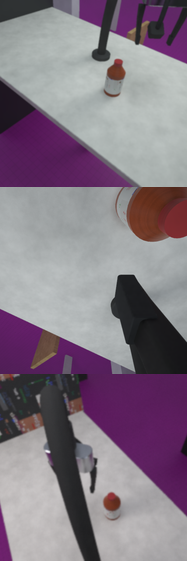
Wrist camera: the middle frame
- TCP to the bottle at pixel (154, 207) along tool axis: 0.073 metres
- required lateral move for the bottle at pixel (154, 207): Right
